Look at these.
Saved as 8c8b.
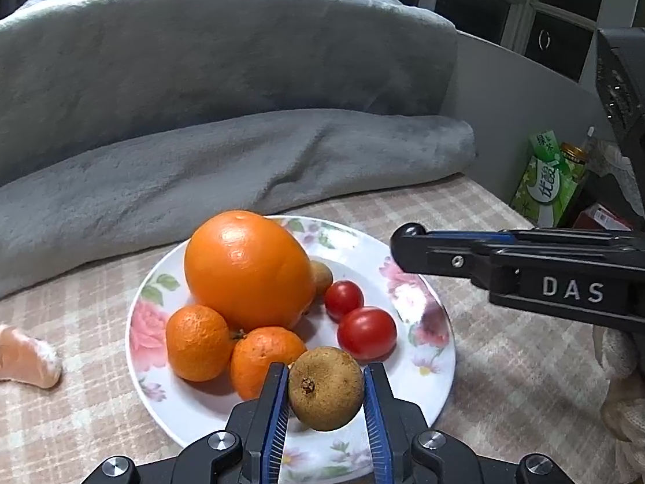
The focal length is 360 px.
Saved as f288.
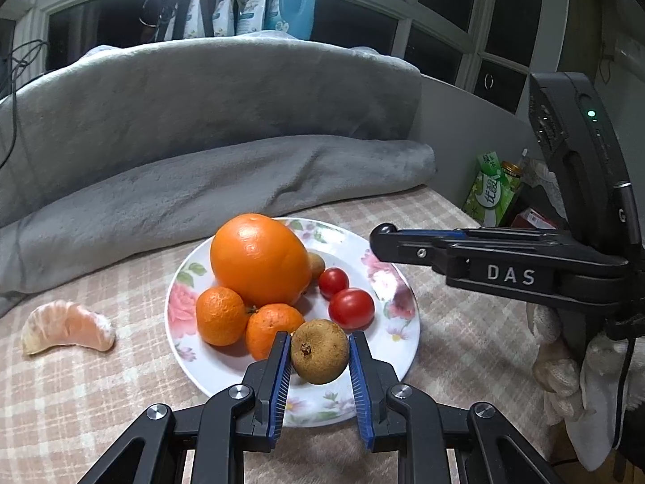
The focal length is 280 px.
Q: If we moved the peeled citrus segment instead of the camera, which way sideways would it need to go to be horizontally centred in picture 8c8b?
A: right
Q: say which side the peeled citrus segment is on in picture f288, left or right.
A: left
